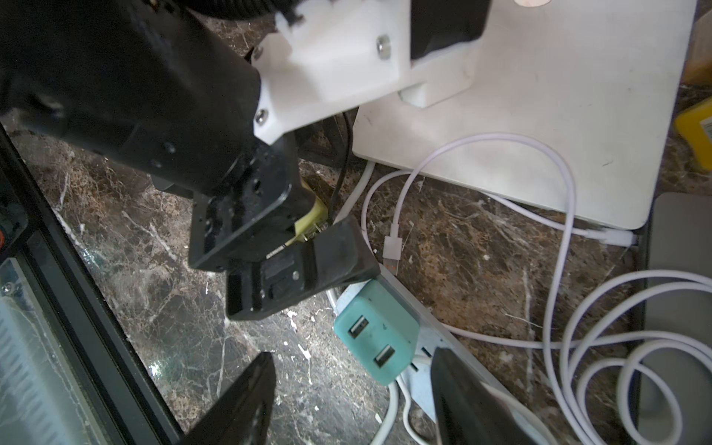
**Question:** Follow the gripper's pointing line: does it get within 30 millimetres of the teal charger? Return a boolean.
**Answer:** True

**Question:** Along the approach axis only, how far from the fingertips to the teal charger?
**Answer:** 30 millimetres.

